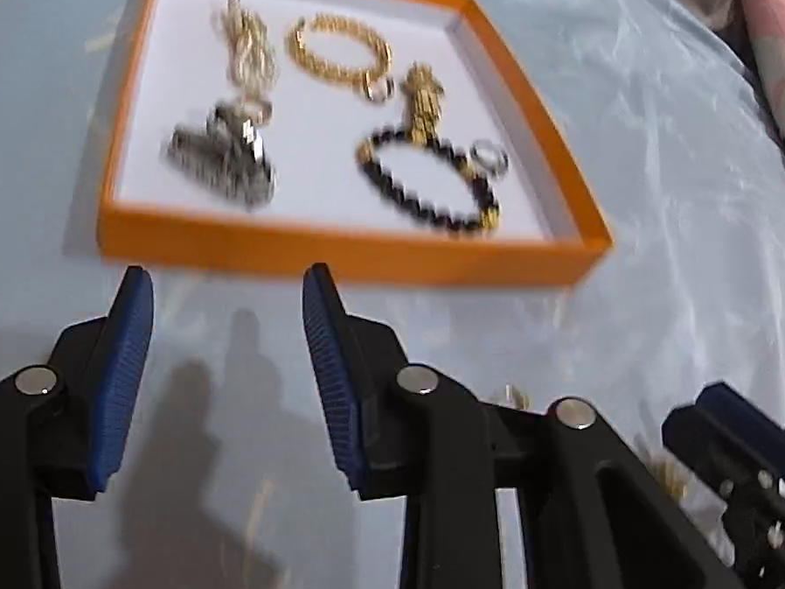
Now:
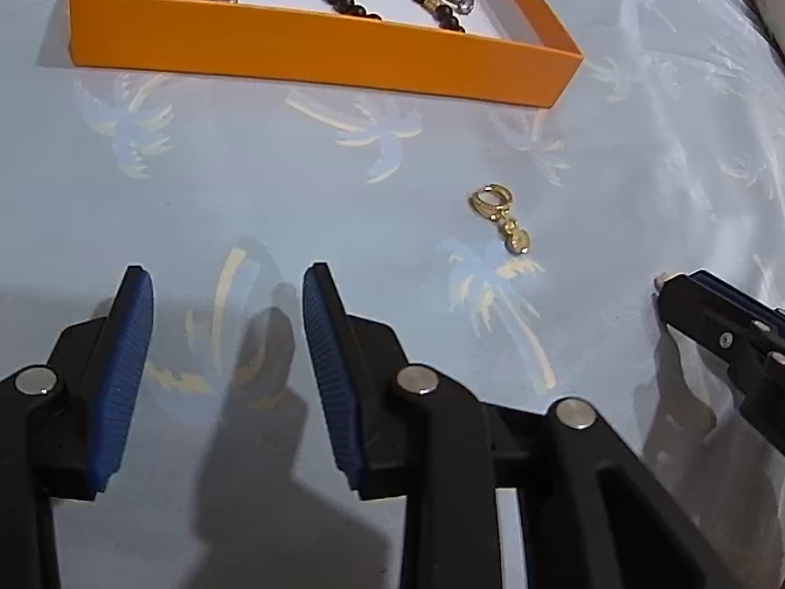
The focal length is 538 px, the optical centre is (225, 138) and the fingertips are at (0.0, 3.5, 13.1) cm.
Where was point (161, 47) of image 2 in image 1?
[194, 247]
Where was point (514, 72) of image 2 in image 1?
[544, 264]
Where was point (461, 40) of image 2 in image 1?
[500, 247]
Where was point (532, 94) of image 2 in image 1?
[558, 279]
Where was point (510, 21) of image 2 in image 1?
[544, 191]
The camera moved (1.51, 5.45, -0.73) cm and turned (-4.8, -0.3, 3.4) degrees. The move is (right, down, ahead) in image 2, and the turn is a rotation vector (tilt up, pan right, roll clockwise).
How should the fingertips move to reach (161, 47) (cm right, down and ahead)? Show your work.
Match in image 1: (194, 247)
Lens distortion: small
With the camera's turn undone = (194, 247) rotated by (4.8, 0.3, -3.4) degrees = (202, 202)
Shift in y = 202 - 47 = 155 px
Pixels from centre = 202 - 138 = 64 px
Depth = (focal length × move down - pixels from centre × move ahead) / shift = (538 × 5.45 - 64 × (-0.73)) / 155 = (2932.1 - (-46.72)) / 155 = 2978.82 / 155 = 19.2 cm
Right of the camera = (x - centre x) × depth / focal length = (161 - 225) × 19.2 / 538 = -2.3 cm
Down from the camera = (y - centre y) × depth / focal length = (47 - 138) × 19.2 / 538 = -3.2 cm
Offset = (right, down, depth) - fingertips = (-2.3, -3.2, 19.2) - (0.0, 3.5, 13.1) = (-2.3, -6.7, 6.1) cm
If I closed now, would that point be between the fingertips? no
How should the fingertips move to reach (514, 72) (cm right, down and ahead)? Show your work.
Match in image 1: (544, 264)
Lens distortion: too large to triangulate
Depth ≈ 19.6 cm
Right of the camera ≈ 11.8 cm
Down from the camera ≈ -2.7 cm
Offset = (right, down, depth) - fingertips = (11.8, -2.7, 19.6) - (0.0, 3.5, 13.1) = (11.8, -6.2, 6.5) cm
If I closed now, would that point be between the fingertips? no
